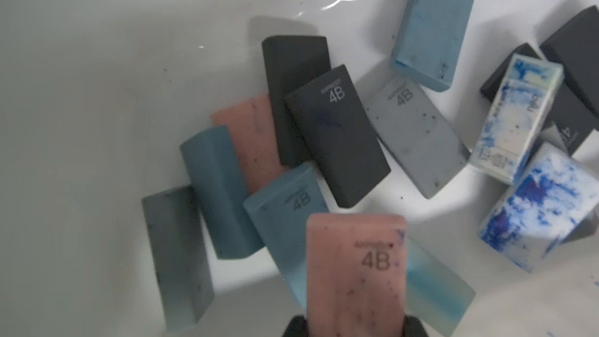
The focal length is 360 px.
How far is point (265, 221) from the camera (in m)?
0.122
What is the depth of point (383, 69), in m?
0.143
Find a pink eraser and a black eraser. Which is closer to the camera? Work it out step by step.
Pink eraser: at (356, 261), depth ≈ 8.4 cm
Black eraser: at (324, 104), depth ≈ 12.4 cm
Depths: 8.4 < 12.4
Closer to the camera: pink eraser
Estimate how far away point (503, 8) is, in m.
0.147
